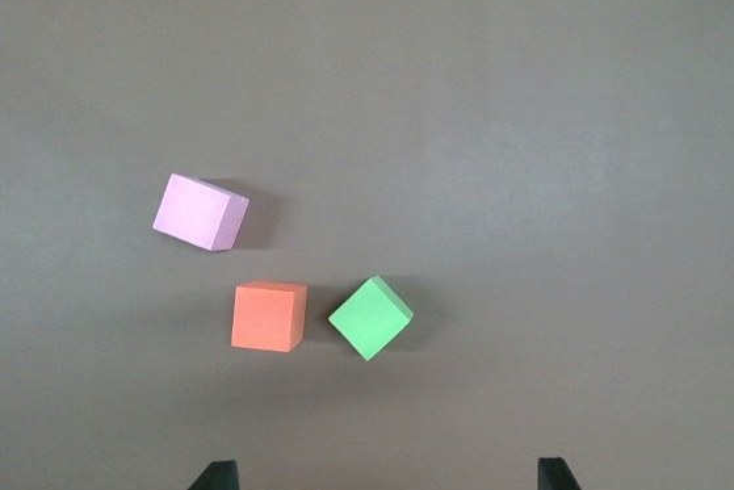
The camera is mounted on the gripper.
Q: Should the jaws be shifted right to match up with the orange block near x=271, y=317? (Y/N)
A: N.
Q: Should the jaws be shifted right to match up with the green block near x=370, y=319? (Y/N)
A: N.
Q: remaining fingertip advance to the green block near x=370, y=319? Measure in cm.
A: 34.8 cm.
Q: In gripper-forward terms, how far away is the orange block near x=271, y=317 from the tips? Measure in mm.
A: 349 mm.
